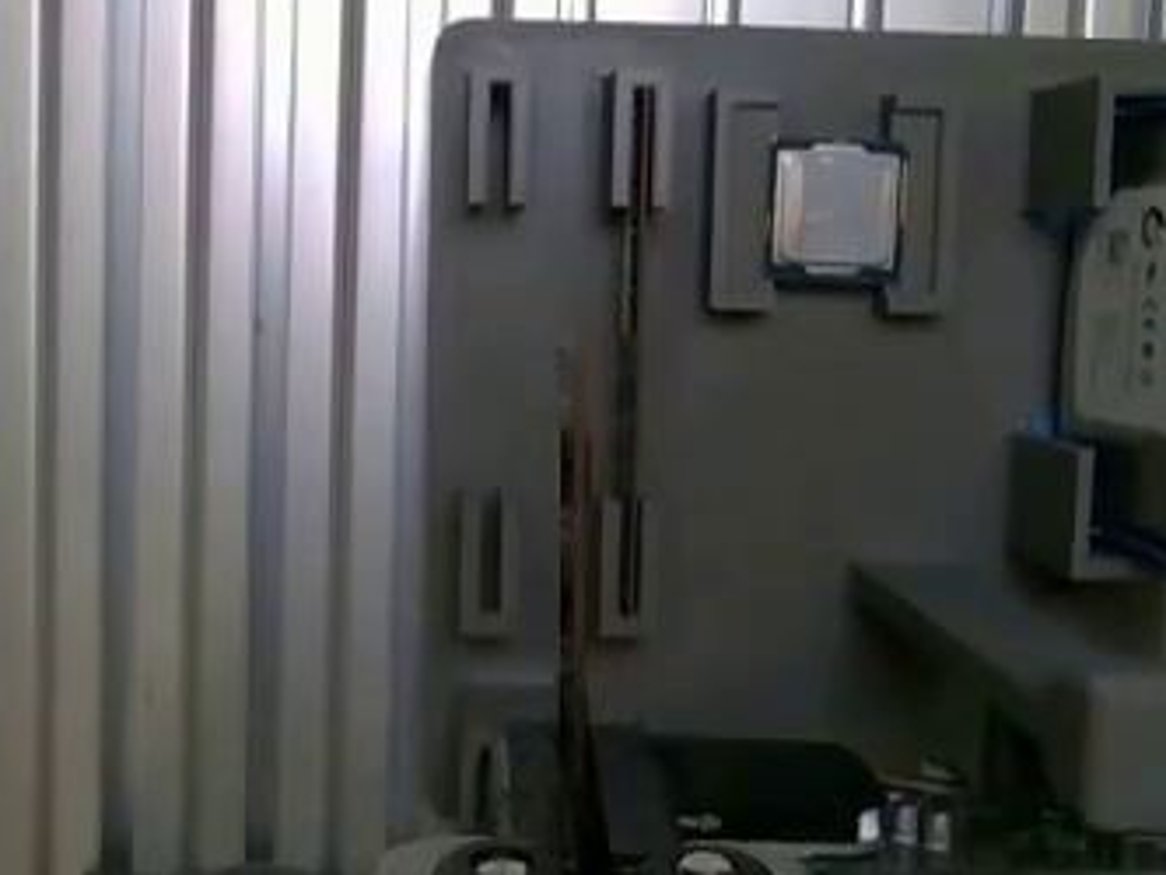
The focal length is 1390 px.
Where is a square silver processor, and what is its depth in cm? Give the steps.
Position in the image: (838, 190)
Opposite edges: (836, 145), (836, 278)
Apparent size = 278 - 145 = 133 px
True size ≈ 3.4 cm
Distance = focal length * true size / apparent size = 1390 * 3.4 / 133 = 35.5 cm
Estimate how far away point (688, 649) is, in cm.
37.6
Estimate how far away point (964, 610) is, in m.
0.328
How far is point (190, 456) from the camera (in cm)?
37.5
